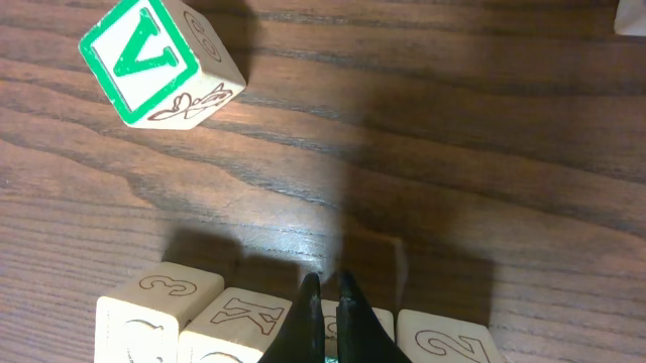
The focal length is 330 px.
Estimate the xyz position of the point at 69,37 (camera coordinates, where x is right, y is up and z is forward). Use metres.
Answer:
(-0.100, 0.057, 0.129)

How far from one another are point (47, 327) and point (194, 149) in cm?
11.4

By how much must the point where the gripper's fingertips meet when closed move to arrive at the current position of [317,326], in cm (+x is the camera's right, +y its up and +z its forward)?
(0.0, 0.4, -2.7)

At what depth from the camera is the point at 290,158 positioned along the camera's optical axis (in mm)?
116

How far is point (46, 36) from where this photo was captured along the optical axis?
0.131 meters

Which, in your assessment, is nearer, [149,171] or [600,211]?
[600,211]

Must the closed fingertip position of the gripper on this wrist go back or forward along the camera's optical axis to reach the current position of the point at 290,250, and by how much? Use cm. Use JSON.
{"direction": "forward", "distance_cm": 2.6}

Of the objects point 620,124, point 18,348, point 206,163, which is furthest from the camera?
point 18,348

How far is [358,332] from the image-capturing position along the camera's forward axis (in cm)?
6.2

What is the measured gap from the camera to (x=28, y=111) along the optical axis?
0.137 metres

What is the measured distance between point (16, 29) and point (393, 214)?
0.167 m

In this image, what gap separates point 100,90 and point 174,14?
0.203 feet

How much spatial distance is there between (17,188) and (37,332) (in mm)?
68

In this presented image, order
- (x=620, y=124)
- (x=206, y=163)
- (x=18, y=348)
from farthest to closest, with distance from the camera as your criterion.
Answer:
(x=18, y=348) > (x=206, y=163) > (x=620, y=124)

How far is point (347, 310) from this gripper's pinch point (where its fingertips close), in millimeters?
26

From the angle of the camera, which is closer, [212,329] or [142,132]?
[212,329]

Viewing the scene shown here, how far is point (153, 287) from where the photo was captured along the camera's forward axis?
0.112m

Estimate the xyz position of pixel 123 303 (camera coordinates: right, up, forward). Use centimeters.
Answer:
(-6.2, -3.9, 10.3)

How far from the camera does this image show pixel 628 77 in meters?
0.093

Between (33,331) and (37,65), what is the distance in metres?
0.121

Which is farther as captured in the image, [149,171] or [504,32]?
[149,171]

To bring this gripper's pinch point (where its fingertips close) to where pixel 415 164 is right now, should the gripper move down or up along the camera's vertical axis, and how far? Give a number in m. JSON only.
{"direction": "up", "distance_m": 0.040}

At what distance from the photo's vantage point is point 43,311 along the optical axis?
0.149m

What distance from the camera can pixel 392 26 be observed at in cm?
10.4

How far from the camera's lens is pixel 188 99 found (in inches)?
3.83

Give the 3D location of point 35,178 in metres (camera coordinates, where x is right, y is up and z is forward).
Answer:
(-0.123, 0.000, 0.141)

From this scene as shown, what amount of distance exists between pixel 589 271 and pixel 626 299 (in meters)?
0.013
